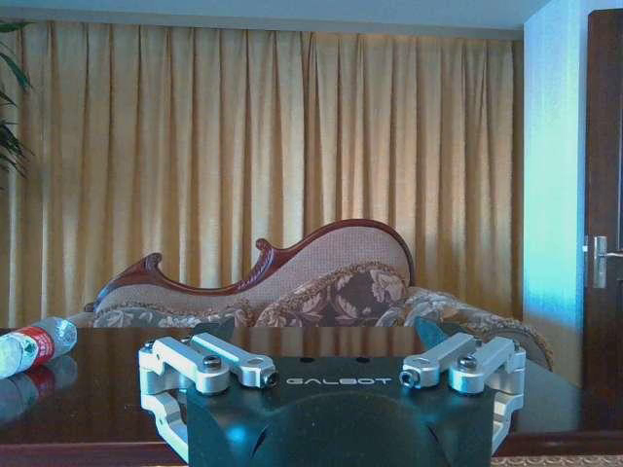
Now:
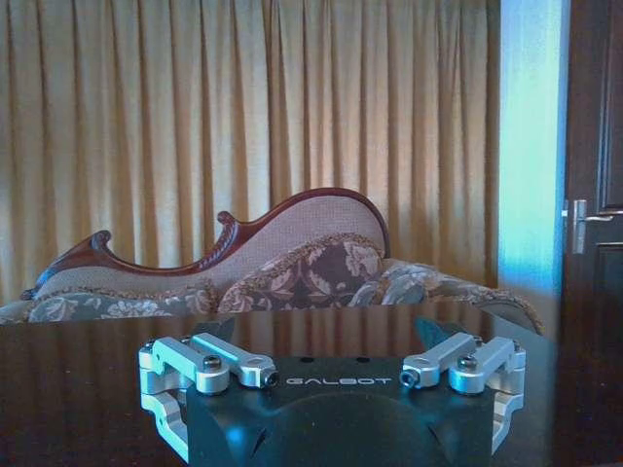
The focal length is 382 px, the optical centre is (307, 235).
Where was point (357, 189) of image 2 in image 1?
[385, 220]
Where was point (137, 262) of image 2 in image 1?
[183, 282]
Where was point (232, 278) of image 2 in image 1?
[267, 300]
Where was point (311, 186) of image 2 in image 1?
[342, 217]
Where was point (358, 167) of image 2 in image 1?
[387, 200]
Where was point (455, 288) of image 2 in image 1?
[470, 316]
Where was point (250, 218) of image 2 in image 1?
[285, 245]
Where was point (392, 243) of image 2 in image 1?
[418, 272]
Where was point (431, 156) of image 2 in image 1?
[458, 189]
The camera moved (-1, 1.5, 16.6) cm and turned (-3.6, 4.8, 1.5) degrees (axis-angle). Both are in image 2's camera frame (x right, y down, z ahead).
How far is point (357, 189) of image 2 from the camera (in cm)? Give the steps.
Match in image 1: (385, 220)
Lens distortion: small
With the camera's turn undone = (385, 220) rotated by (3.6, -4.8, -1.5) degrees = (352, 195)
Disparity in y = 195 − 189 = 6 px, too small to triangulate
Estimated depth ≈ 248.5 cm
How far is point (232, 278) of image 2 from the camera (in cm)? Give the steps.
Match in image 1: (267, 300)
Lens distortion: small
With the camera's turn undone = (267, 300) rotated by (3.6, -4.8, -1.5) degrees = (236, 278)
Disparity in x = 236 − 232 = 4 px, too small to triangulate
Estimated depth ≈ 176.0 cm
